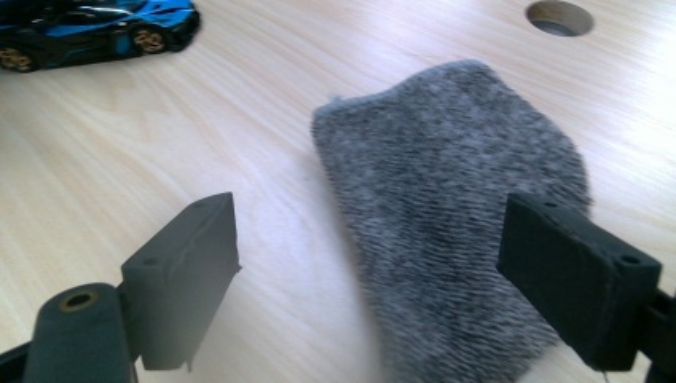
What's the camera depth reading for the grey towel @ (x=453, y=224)? A rough figure will do. Answer in a sentence.
Answer:
It's 15 cm away.
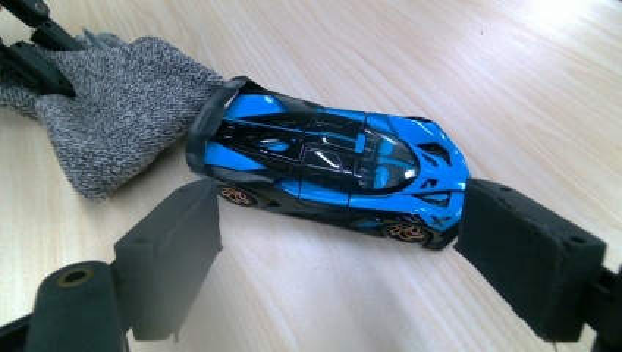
What's the camera depth reading for pixel (x=398, y=316)? A rough figure will do. Answer in a sentence.
Answer:
It's 15 cm away.
